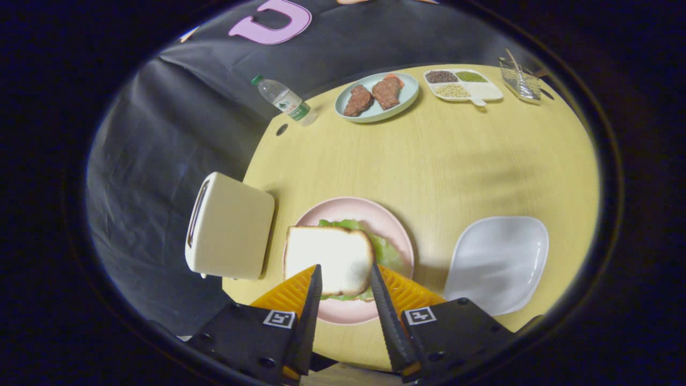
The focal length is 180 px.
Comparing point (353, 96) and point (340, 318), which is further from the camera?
point (353, 96)

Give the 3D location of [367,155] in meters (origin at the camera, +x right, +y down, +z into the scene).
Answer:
(0.036, -0.090, 0.300)

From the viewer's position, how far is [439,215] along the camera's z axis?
204 millimetres

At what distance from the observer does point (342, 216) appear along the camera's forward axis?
0.26 meters

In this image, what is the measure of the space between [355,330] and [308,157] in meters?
0.40

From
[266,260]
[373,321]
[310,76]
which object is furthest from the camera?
[310,76]

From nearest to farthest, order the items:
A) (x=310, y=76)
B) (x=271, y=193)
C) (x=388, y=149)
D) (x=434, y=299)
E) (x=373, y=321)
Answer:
(x=434, y=299)
(x=373, y=321)
(x=388, y=149)
(x=271, y=193)
(x=310, y=76)

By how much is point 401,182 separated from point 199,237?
1.139ft

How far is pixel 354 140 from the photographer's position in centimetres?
33.0

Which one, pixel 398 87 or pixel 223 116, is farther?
pixel 223 116

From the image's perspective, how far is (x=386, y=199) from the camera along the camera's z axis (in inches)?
9.98

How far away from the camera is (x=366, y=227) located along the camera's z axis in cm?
23.8

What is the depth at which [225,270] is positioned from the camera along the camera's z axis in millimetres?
249

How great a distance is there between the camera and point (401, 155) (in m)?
0.26

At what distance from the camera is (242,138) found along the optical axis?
0.66m

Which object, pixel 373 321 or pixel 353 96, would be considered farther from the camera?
pixel 353 96

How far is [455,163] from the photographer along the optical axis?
212 mm

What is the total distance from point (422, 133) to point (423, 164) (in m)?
0.07

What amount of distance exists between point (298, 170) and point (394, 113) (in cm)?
25.0

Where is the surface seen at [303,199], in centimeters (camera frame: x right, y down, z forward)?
(-8.7, -0.2, 34.4)

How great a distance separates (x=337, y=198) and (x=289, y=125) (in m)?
0.42

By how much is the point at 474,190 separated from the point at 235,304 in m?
0.27

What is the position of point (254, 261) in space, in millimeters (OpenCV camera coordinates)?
(-192, 145, 305)
